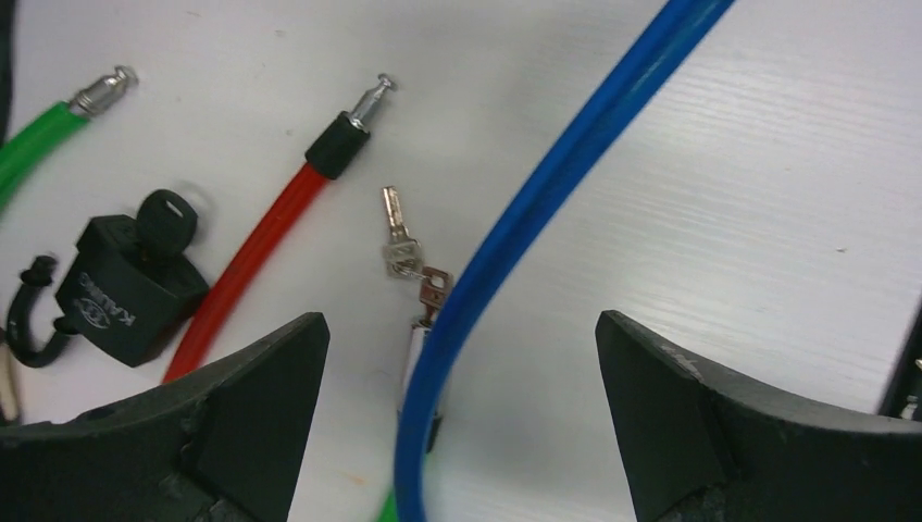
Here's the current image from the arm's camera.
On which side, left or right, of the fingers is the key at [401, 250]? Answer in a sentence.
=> To reach the key at [401, 250], the hand has to go left.
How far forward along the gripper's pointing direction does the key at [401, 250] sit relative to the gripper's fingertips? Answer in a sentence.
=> To be level with the key at [401, 250], the gripper must still advance 2.2 in.
